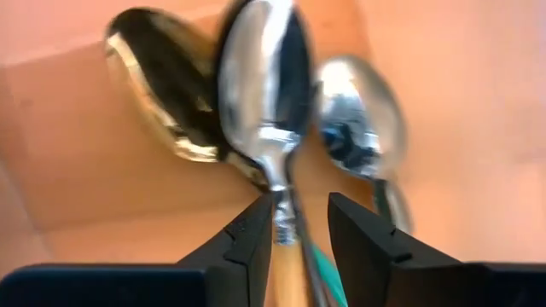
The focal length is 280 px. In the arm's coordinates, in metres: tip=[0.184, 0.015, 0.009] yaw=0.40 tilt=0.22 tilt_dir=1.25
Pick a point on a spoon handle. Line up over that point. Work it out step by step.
Spoon handle: at (282, 223)
Going straight down, the gripper lands at: (300, 204)
Error right in the picture ≈ -0.008 m
Error up in the picture ≈ -0.005 m
Picture right, in the arm's axes = (cos(yaw), sin(yaw)) = (cos(0.40), sin(0.40)) = (0.921, 0.389)
Picture up, in the arm's axes = (-sin(yaw), cos(yaw)) = (-0.389, 0.921)
Move = error right · picture right + error up · picture up = -0.008 · (0.921, 0.389) + (-0.005) · (-0.389, 0.921) = (-0.005, -0.008) m
New position = tip + move = (0.184, 0.015) + (-0.005, -0.008) = (0.179, 0.007) m
Length of the move = √((-0.005)² + (-0.008)²) = 0.009 m
Lined up before the move (within 0.02 m)? 0.009 < 0.02, so yes
